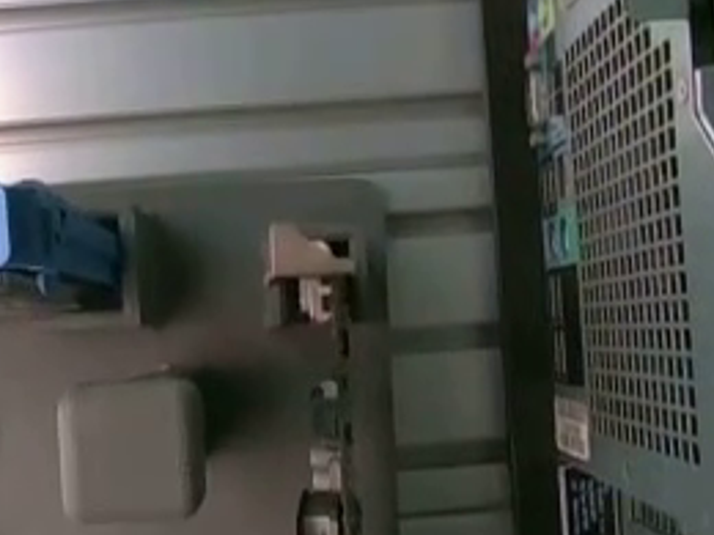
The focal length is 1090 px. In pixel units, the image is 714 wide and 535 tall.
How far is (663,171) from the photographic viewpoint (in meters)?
0.246

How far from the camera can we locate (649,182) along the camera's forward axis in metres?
0.258

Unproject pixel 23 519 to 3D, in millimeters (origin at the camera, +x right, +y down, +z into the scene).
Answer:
(-113, 85, 356)

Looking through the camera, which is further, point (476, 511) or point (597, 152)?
point (476, 511)

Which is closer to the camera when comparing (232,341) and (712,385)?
(712,385)

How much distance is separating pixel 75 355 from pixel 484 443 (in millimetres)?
143

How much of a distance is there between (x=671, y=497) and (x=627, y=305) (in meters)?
0.052

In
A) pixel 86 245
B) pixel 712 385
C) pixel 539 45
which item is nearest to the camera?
pixel 712 385

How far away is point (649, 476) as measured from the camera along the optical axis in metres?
0.265

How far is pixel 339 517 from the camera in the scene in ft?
0.961

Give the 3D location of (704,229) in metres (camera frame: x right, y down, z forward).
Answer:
(0.070, -0.007, 0.223)

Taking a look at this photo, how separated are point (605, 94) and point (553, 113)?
50 mm

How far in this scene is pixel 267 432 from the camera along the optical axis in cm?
36.4

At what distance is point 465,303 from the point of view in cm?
37.5

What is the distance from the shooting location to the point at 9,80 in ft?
1.222

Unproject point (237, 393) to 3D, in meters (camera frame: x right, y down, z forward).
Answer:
(-0.041, 0.043, 0.365)

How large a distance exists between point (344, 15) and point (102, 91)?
87 mm

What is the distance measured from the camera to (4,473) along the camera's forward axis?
0.357 meters

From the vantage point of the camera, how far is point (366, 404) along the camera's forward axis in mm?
366

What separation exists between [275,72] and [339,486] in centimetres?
15.3

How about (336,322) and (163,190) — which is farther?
(163,190)

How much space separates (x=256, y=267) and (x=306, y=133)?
0.050m

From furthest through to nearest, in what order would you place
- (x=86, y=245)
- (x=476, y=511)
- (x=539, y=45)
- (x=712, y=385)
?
1. (x=476, y=511)
2. (x=539, y=45)
3. (x=86, y=245)
4. (x=712, y=385)
